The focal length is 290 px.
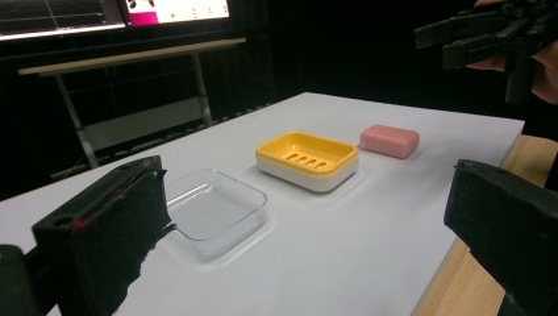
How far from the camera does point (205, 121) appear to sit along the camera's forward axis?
205.9 cm

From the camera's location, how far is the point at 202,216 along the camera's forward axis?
0.340 m

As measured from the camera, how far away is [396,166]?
15.98 inches

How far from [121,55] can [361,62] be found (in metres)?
1.002

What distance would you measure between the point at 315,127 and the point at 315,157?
0.159 metres

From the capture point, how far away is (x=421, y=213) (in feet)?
1.022

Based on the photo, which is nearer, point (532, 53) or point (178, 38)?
point (532, 53)

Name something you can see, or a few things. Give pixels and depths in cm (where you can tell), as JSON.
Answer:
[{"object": "clear plastic lid", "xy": [212, 211]}, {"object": "pink soap bar", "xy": [390, 140], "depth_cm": 42.4}]

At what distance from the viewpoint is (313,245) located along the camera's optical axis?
11.17 inches

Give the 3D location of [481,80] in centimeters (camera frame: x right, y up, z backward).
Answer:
(64.1, 24.6, -90.0)

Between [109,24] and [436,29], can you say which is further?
[109,24]

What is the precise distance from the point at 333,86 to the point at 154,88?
3.895 feet

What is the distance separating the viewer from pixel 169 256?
28.7cm

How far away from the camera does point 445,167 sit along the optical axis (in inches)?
15.41

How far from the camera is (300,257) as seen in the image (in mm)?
271

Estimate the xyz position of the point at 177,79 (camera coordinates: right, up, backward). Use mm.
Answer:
(-691, 532, -1929)

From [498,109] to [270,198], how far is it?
89.9 cm
